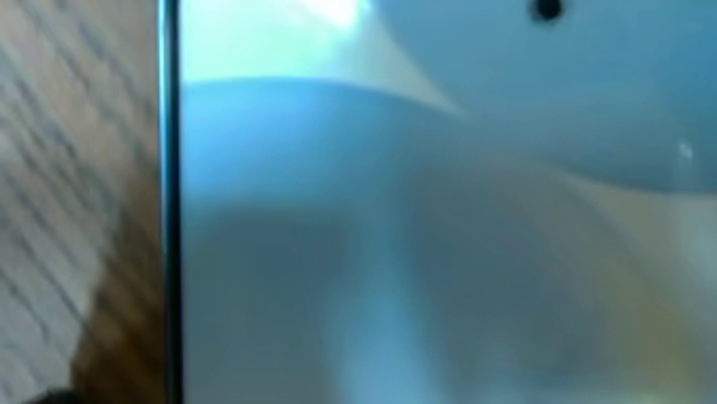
Please identify which of the point at column 184, row 379 and the point at column 535, row 96 is nearest the camera.
Answer: The point at column 535, row 96
Report the depth value at the point at column 52, row 213. Answer in cm. Roughly is fine. Say it as you would aloud.
Answer: Nine centimetres
The point at column 290, row 196 — depth? Answer in cm. Roughly is fine. Say it as you would aloud.
Answer: Eight centimetres
how far is the point at column 52, row 213 from the point at column 535, row 96 in real life
Answer in cm. Roughly is fine. Say it as you would aloud.
Answer: Six centimetres
Find the distance between the point at column 218, row 111 and the point at column 311, row 64. Answer in cm. Roughly is fine. Say it as you would aloud.
Answer: One centimetre
Taking depth into account, what's the distance between the point at column 290, row 196 and the point at column 184, row 379? Answer in cm. Roughly is fine. Say it as you would aloud.
Answer: Three centimetres
